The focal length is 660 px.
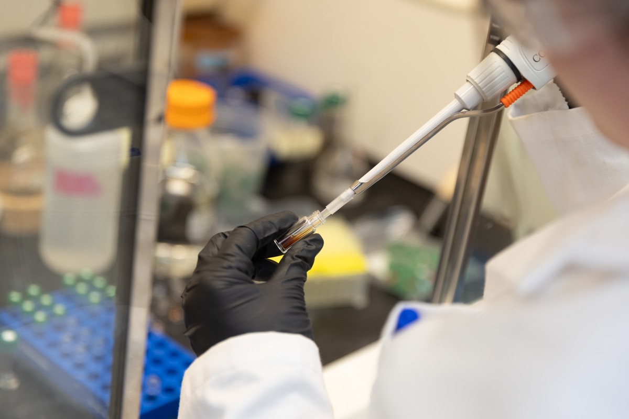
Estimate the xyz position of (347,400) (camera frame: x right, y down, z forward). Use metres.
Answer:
(0.04, 0.21, 0.72)

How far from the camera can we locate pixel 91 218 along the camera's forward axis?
613mm

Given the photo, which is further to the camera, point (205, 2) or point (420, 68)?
point (205, 2)

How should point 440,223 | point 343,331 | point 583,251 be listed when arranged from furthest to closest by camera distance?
point 440,223
point 343,331
point 583,251

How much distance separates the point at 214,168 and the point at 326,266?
35cm

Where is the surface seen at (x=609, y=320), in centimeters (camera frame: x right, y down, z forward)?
(15, 5, 32)

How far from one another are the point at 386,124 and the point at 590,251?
50.4 inches

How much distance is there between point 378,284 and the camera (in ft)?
4.06

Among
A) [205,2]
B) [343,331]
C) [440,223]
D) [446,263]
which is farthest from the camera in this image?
[205,2]

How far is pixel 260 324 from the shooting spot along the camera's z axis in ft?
1.39

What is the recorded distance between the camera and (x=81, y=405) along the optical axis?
0.57m

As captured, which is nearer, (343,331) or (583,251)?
(583,251)

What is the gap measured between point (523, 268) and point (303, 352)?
0.15 metres

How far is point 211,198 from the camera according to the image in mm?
1207

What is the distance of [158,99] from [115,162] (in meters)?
0.08

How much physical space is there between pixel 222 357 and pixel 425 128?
0.22 meters

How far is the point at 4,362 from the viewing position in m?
0.53

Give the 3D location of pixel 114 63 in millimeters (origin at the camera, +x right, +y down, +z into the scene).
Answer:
(-162, -118, 532)

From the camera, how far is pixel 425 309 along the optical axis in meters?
0.42

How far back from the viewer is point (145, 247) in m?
0.55

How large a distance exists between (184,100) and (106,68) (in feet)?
1.82

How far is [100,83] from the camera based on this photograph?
1.80 feet

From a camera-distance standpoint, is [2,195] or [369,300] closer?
[2,195]
